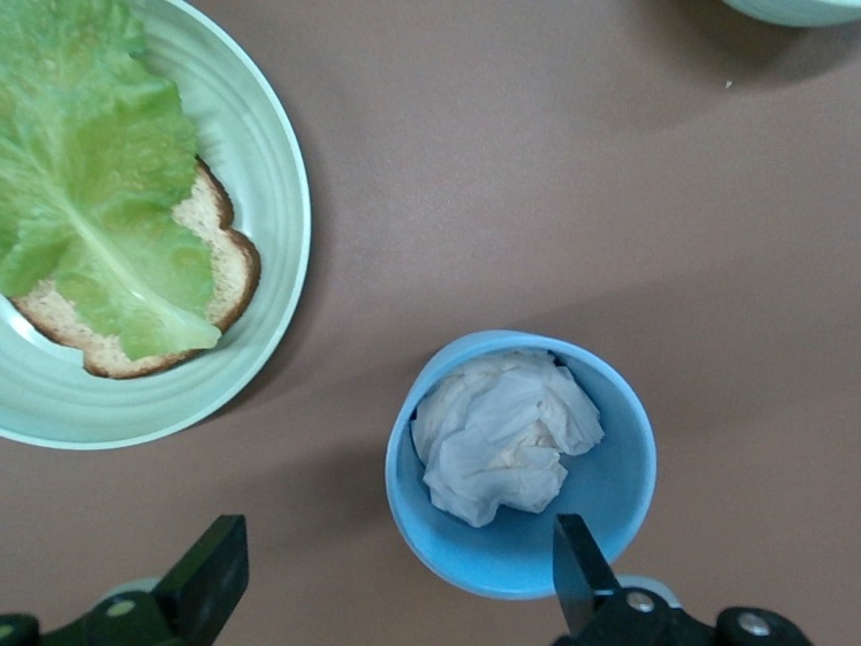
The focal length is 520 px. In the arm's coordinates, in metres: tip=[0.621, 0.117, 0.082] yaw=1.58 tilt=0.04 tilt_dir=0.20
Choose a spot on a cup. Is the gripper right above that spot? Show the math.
Cup: pixel (501, 559)
Spot straight below the gripper: (402, 526)
Offset right in the image: about 0.032 m
Offset up in the image: about -0.016 m
Image right, in the arm's axes = (cos(yaw), sin(yaw)) = (cos(1.58), sin(1.58)) = (-0.009, 1.000)
Image up, in the arm's axes = (-sin(yaw), cos(yaw)) = (-1.000, -0.009)
Move = offset right * image right + offset up * image up = 0.032 * (-0.009, 1.000) + (-0.016) * (-1.000, -0.009) = (0.016, 0.032) m
Goal = tip + move = (0.621, 0.117) + (0.016, 0.032) = (0.637, 0.149) m
Distance to move = sqrt(0.016^2 + 0.032^2) = 0.036 m
Lined up (within 0.02 m)? 0.036 >= 0.02, so no
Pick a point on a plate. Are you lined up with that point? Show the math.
Plate: pixel (58, 407)
Spot straight below the gripper: (402, 526)
Offset right in the image: about -0.160 m
Offset up in the image: about 0.020 m
Image right, in the arm's axes = (cos(yaw), sin(yaw)) = (cos(1.58), sin(1.58)) = (-0.009, 1.000)
Image up, in the arm's axes = (-sin(yaw), cos(yaw)) = (-1.000, -0.009)
Move = offset right * image right + offset up * image up = -0.160 * (-0.009, 1.000) + 0.020 * (-1.000, -0.009) = (-0.019, -0.160) m
Goal = tip + move = (0.621, 0.117) + (-0.019, -0.160) = (0.602, -0.043) m
Distance to move = sqrt((-0.019)^2 + (-0.160)^2) = 0.161 m
Lined up (within 0.02 m)? 0.161 >= 0.02, so no
